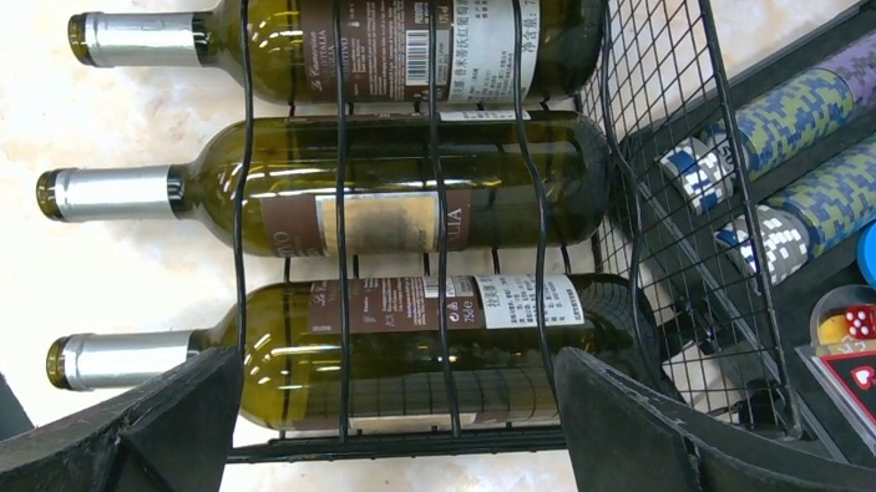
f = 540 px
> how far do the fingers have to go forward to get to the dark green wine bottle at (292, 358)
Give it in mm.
54mm.
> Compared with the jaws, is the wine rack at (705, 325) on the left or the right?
Right.
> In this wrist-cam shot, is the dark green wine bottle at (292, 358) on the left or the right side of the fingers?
Left.
